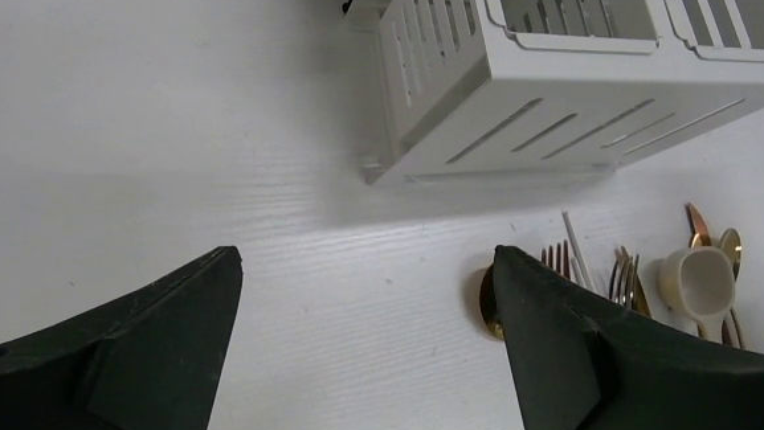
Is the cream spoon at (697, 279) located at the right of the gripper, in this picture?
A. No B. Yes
B
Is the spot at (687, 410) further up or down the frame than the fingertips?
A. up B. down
B
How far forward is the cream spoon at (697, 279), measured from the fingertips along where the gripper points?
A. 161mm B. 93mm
B
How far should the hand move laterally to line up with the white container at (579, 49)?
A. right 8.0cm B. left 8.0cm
A
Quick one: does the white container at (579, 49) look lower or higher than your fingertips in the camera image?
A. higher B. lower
A
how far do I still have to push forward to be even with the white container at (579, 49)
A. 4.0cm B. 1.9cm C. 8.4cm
C
